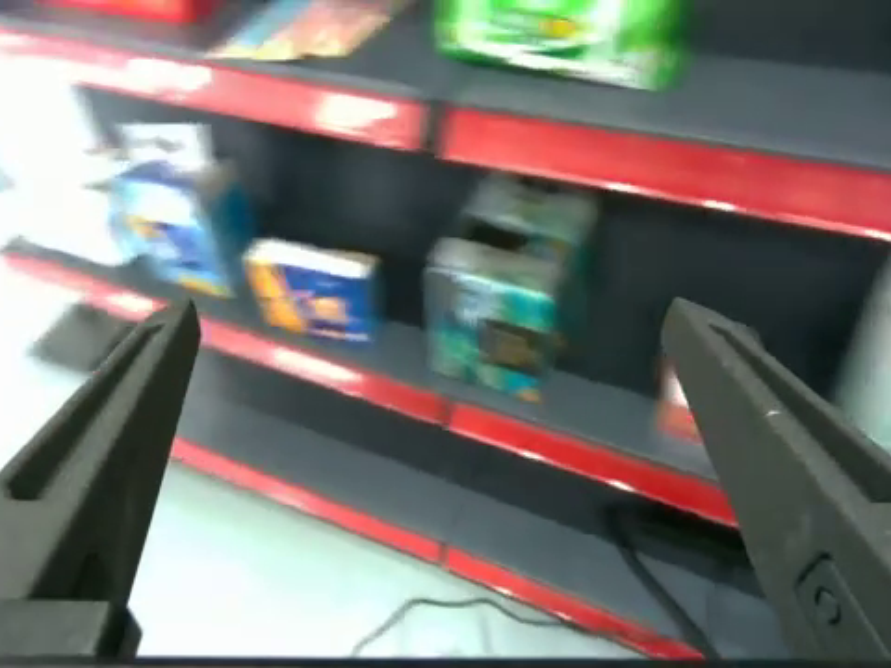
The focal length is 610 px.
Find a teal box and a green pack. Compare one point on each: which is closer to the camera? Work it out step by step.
Teal box: at (180, 216), depth ≈ 81.1 cm
Green pack: at (602, 39), depth ≈ 45.6 cm
Comparison: 45.6 < 81.1
Closer: green pack
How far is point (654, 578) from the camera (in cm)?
96.1
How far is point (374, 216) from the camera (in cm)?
98.4
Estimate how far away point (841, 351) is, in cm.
78.4
